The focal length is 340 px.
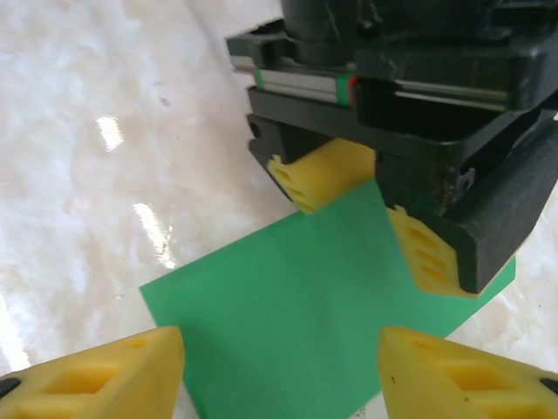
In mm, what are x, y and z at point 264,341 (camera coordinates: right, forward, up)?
(-6, 140, -52)

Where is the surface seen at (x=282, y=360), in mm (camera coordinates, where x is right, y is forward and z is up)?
(2, 142, -61)

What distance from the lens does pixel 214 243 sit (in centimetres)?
16.1

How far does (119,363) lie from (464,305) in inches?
7.17

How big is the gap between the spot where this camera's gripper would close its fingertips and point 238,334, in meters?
0.049

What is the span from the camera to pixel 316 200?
0.135 meters

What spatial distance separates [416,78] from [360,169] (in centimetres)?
7.4

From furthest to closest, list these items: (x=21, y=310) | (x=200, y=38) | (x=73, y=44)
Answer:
1. (x=200, y=38)
2. (x=73, y=44)
3. (x=21, y=310)

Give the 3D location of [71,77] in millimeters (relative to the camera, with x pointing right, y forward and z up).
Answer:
(-95, 156, 62)

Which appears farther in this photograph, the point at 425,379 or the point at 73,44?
the point at 73,44

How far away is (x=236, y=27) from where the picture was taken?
0.188 metres

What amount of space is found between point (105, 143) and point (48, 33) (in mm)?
59

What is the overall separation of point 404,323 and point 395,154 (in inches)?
4.63

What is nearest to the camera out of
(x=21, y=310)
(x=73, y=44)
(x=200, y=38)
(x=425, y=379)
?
(x=425, y=379)

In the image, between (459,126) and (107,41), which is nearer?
(459,126)

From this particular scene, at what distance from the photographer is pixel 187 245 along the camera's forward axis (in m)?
0.157

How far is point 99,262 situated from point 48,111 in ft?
0.233

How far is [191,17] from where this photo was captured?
181 millimetres

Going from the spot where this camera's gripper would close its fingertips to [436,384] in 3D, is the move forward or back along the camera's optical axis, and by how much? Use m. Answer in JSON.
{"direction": "back", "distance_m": 0.031}

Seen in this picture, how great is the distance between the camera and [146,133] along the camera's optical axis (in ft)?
0.529

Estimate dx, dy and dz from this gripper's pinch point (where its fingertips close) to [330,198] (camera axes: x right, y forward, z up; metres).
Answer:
(0.020, 0.047, 0.041)

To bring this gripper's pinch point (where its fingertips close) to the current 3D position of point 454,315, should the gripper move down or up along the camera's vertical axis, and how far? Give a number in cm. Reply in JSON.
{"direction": "down", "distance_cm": 2.0}

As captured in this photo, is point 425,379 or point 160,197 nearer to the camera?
point 425,379

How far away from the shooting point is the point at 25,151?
14.4 centimetres

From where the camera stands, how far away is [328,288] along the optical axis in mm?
151

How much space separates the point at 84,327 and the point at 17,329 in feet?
0.075

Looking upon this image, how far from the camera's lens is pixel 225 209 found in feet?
0.543
